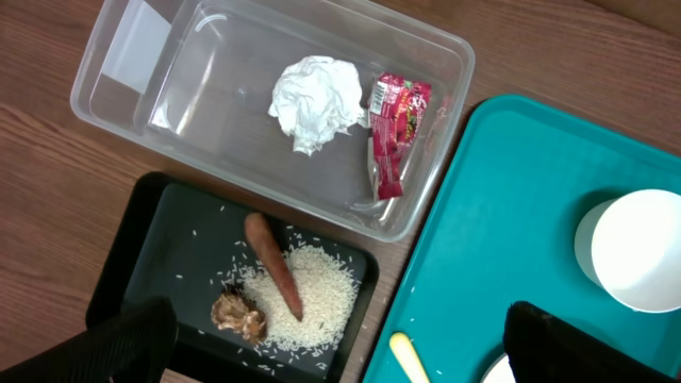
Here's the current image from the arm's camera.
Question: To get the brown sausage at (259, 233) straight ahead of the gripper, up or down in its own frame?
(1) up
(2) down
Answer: 2

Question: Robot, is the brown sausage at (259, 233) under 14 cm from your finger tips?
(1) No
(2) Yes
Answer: 1

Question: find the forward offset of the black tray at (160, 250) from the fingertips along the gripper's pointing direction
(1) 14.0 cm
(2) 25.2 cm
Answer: 2

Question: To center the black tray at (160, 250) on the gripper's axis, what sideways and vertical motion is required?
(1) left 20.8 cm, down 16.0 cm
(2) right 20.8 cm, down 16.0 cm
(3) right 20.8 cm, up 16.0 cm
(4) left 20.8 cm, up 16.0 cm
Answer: 1

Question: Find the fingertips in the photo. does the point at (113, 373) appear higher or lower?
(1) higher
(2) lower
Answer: 2

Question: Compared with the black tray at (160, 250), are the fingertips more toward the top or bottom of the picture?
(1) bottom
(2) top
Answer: 1

